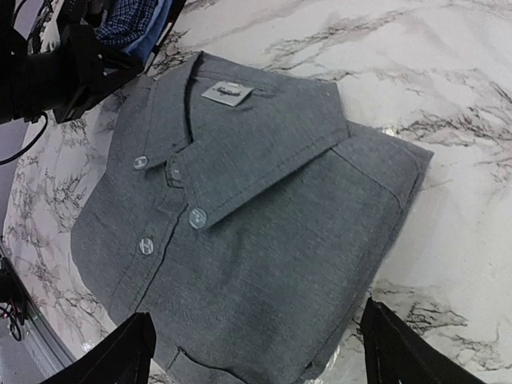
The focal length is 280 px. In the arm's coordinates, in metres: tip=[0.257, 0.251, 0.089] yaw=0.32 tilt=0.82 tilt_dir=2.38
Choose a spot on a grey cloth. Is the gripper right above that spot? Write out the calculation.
Grey cloth: at (302, 191)
Going straight down, the gripper lands at: (294, 306)
Offset right in the picture ≈ 0.009 m
Offset up in the picture ≈ 0.061 m
Picture right, in the arm's axes = (cos(yaw), sin(yaw)) = (cos(0.32), sin(0.32)) = (0.949, 0.315)
Picture up, in the arm's axes = (-sin(yaw), cos(yaw)) = (-0.315, 0.949)
Move = offset right × picture right + offset up × picture up = 0.009 × (0.949, 0.315) + 0.061 × (-0.315, 0.949) = (-0.011, 0.061) m
Goal = tip + move = (0.257, 0.251) + (-0.011, 0.061) = (0.246, 0.312) m
Distance to move = √((-0.011)² + 0.061²) = 0.062 m
Lined up (within 0.02 m)? 0.062 ≥ 0.02, so no
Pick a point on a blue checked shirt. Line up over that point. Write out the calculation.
Blue checked shirt: at (126, 23)
Going straight down, the gripper lands at: (294, 306)
Offset right in the picture ≈ -0.163 m
Offset up in the picture ≈ 0.270 m
Picture right, in the arm's axes = (cos(yaw), sin(yaw)) = (cos(0.32), sin(0.32)) = (0.949, 0.315)
Picture up, in the arm's axes = (-sin(yaw), cos(yaw)) = (-0.315, 0.949)
Move = offset right × picture right + offset up × picture up = -0.163 × (0.949, 0.315) + 0.270 × (-0.315, 0.949) = (-0.240, 0.205) m
Goal = tip + move = (0.257, 0.251) + (-0.240, 0.205) = (0.017, 0.456) m
Distance to move = √((-0.240)² + 0.205²) = 0.316 m
Lined up before moving (within 0.02 m)? 0.316 ≥ 0.02, so no
